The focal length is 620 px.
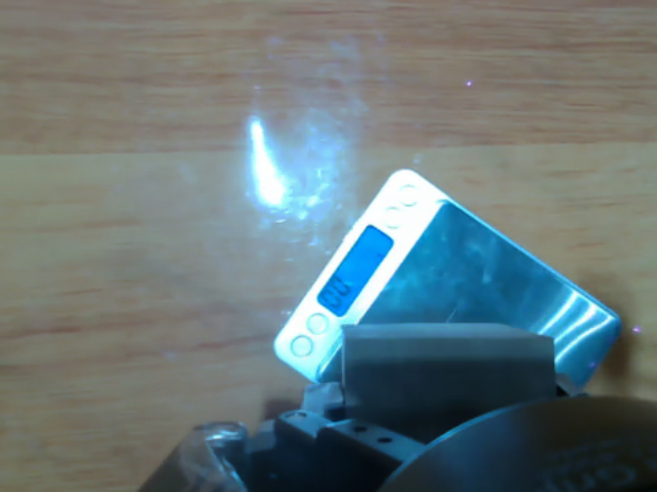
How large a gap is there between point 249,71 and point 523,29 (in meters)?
0.133

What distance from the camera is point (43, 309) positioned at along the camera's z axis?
0.292m

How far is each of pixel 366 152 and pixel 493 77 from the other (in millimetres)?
71

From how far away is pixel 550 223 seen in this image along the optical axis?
11.74 inches

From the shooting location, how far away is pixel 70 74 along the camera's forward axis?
0.295m

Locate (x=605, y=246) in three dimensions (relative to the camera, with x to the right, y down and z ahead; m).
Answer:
(0.133, 0.000, 0.299)

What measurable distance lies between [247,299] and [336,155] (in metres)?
0.081

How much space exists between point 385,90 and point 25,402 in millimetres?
225

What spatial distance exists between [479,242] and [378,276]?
48mm

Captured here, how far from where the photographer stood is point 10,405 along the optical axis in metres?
0.290

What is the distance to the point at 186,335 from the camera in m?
0.293

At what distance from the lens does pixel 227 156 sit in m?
0.295

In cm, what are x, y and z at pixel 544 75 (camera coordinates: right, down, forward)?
(10.3, -8.2, 30.0)

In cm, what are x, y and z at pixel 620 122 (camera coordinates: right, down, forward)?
(14.0, -5.9, 30.0)

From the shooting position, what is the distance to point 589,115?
11.81 inches

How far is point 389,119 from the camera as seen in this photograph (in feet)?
0.976

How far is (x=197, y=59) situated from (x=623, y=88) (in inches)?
8.05

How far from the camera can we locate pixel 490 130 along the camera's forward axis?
0.299 m
